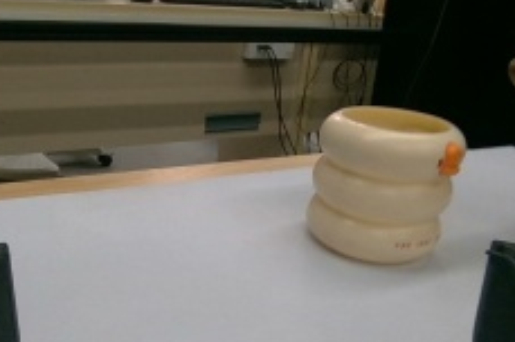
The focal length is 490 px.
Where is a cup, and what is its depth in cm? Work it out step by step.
Position in the image: (394, 147)
Edge pixels: (312, 170), (451, 198)
Size in pixels = sqrt((451 - 312)**2 + (198 - 170)**2) = 142 px
Physical size ~ 10.0 cm
Depth = focal length * physical size / size in pixels = 490 * 10.0 / 142 = 34.5 cm
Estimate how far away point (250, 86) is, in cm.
163.5
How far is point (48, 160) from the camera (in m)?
1.993
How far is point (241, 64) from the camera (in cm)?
158.2
